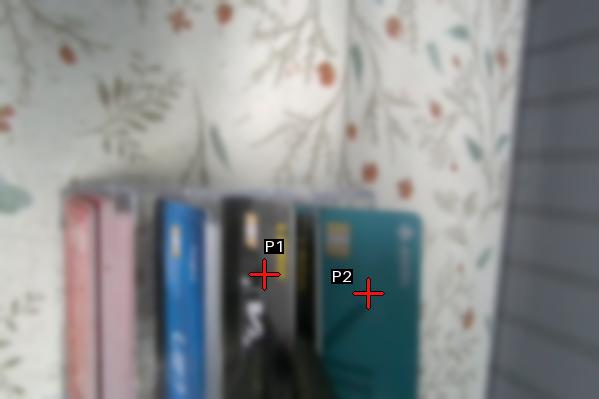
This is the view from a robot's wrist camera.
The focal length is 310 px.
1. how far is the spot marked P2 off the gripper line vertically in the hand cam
up: 0.9 cm
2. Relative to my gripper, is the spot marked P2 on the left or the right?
right
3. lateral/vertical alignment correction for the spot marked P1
left: 0.5 cm and up: 1.9 cm
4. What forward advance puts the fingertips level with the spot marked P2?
approximately 1.5 cm
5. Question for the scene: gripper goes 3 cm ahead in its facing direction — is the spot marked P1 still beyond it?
no
